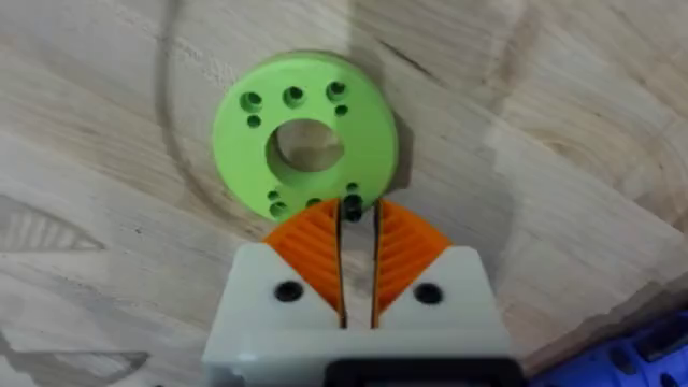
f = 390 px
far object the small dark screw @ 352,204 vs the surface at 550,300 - the surface at 550,300
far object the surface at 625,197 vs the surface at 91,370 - the surface at 91,370
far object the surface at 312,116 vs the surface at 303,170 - the surface at 303,170
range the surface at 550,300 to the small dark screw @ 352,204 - 15.6 cm
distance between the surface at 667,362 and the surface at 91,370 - 39.6 cm
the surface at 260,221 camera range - 23.0 cm
